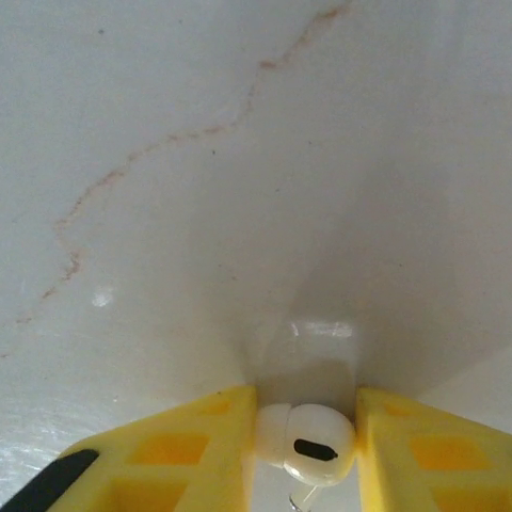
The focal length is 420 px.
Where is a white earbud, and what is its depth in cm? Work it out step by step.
Location: (305, 445)
Endpoints: (256, 445), (354, 445)
Apparent size = 354 - 256 = 98 px
Actual size ≈ 2.0 cm
Depth = focal length · actual size / apparent size = 420 · 2.0 / 98 = 8.6 cm
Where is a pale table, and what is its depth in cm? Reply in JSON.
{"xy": [410, 160], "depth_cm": 6.8}
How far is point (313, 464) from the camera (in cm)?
8.2
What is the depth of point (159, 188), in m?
0.072
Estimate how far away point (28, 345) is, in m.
0.089
